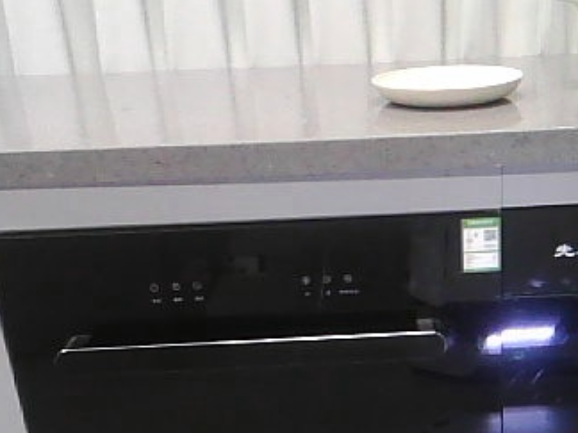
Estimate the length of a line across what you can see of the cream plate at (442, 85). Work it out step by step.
Physical size ≈ 17.6 cm
Opposite edges: (377, 90), (520, 81)
Size in pixels = √((520 - 377)² + (90 - 81)²) = 143 px
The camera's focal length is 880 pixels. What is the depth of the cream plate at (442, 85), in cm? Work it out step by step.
Depth = focal length · physical size / size in pixels = 880 · 17.6 / 143 = 108.3 cm
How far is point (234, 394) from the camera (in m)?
1.07
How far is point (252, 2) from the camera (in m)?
1.49
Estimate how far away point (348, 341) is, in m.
1.04
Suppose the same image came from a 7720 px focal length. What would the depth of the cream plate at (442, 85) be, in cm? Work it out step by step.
Depth = focal length · physical size / size in pixels = 7720 · 17.6 / 143 = 950.2 cm
